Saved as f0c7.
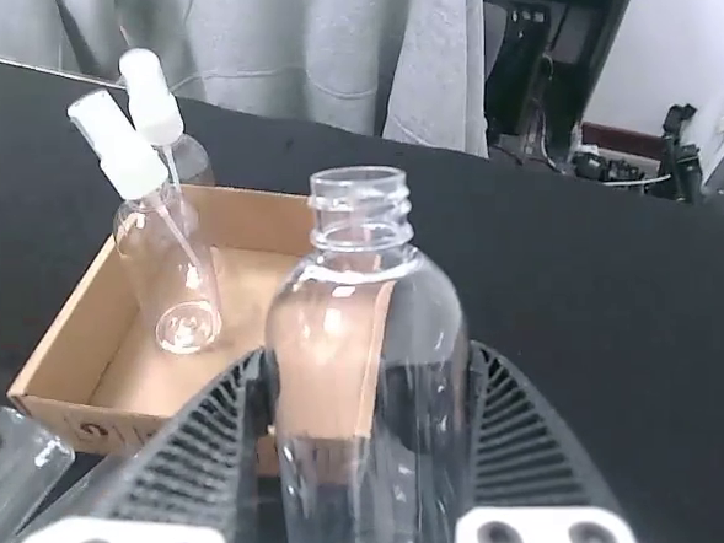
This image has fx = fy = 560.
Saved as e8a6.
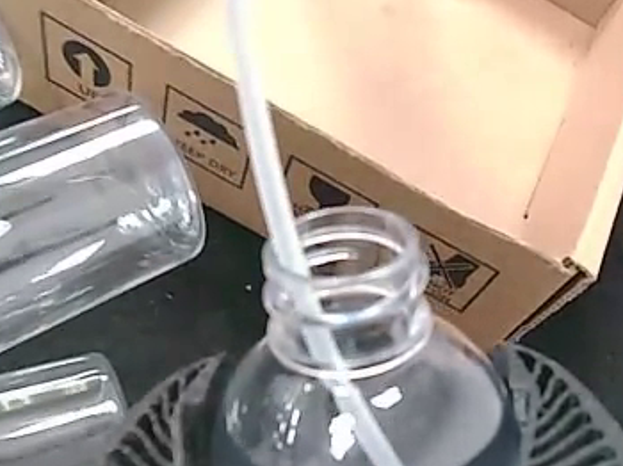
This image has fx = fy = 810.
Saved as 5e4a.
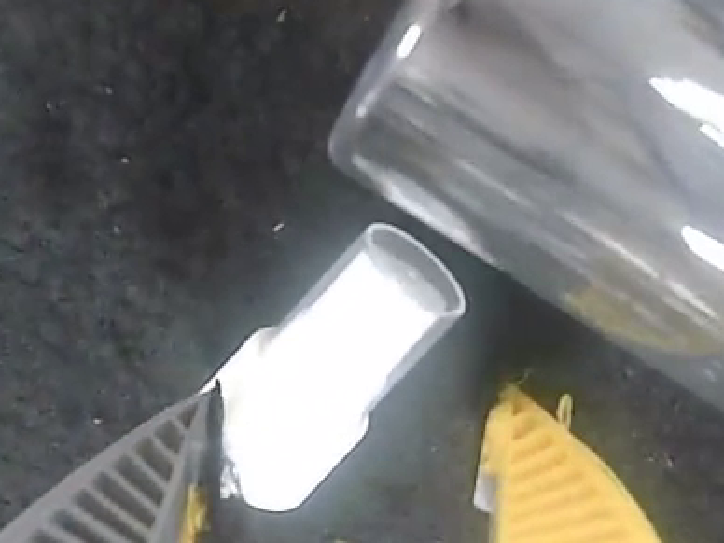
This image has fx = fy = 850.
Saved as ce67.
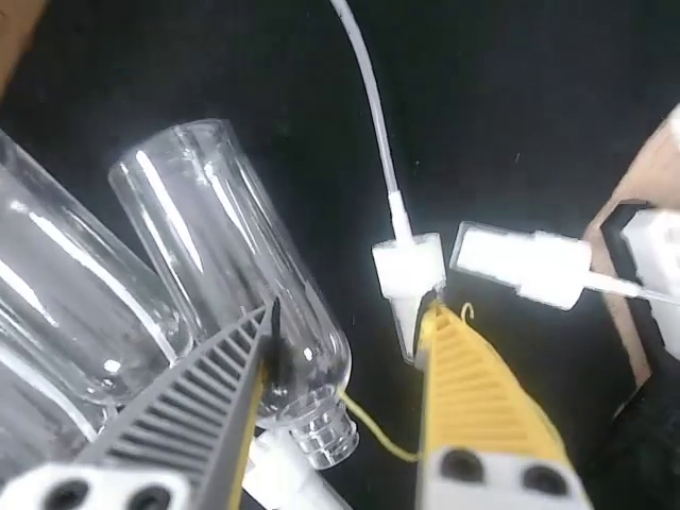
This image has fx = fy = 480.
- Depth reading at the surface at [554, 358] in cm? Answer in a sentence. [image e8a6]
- It's about 22.4 cm away.
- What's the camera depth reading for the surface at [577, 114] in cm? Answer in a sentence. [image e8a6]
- That's 26.5 cm.
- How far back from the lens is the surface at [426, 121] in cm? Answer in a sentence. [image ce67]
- It's roughly 18.4 cm from the lens.
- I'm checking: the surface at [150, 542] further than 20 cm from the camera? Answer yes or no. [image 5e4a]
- no
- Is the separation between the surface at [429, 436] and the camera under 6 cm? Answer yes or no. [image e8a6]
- no
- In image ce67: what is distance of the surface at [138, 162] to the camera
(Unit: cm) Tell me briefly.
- Depth: 14.5 cm.
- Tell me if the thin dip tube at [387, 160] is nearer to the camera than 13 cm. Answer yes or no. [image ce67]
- no
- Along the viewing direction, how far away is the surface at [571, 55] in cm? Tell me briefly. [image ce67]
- Depth: 18.3 cm.
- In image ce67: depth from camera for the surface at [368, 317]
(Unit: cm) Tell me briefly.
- 18.3 cm or so.
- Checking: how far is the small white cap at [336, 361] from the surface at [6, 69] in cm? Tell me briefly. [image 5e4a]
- About 7.3 cm.
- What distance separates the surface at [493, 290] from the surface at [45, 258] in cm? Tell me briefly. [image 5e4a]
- ~7.8 cm
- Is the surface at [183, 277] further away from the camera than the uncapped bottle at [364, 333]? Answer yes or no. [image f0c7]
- yes
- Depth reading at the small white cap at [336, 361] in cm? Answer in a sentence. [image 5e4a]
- I'd estimate 12.2 cm.
